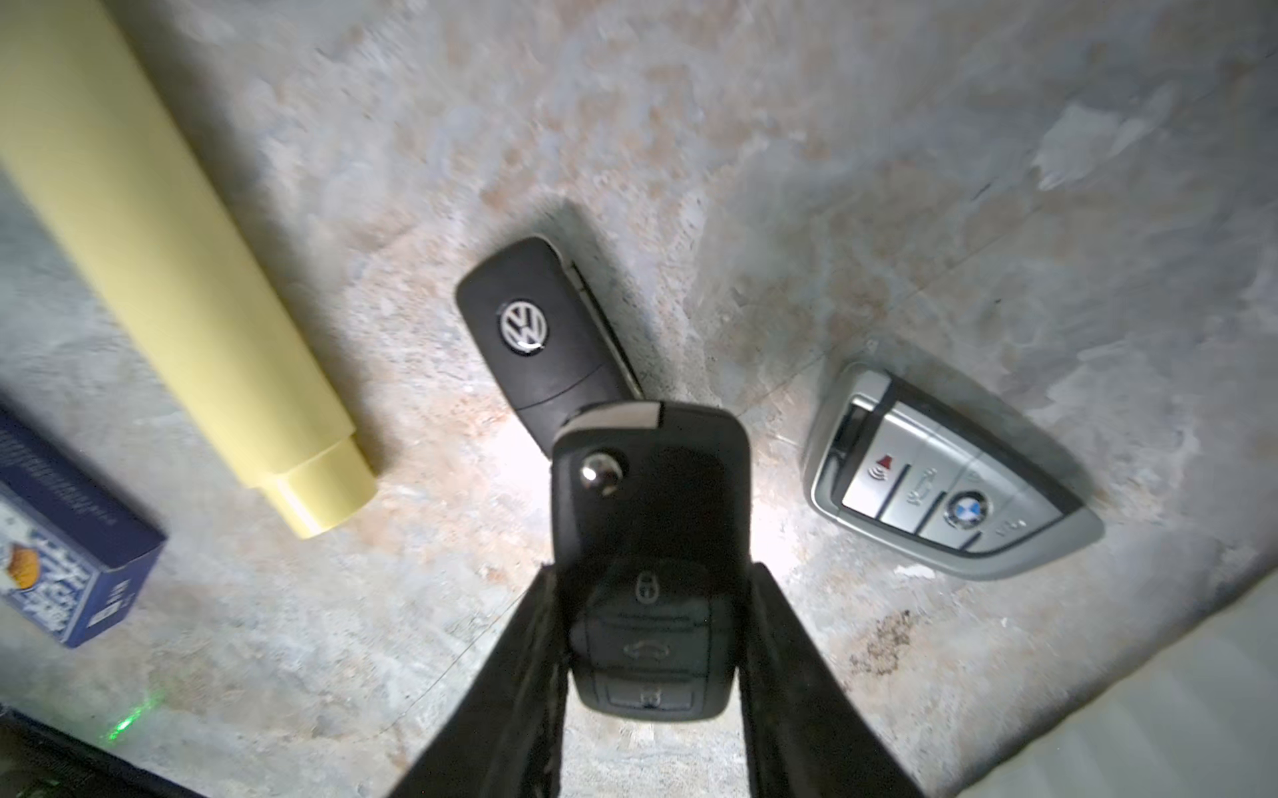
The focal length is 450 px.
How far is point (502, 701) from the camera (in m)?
0.061
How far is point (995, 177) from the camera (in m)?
0.114
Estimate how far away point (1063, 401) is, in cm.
12.3
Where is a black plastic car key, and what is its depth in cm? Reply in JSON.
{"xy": [543, 336], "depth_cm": 12.1}
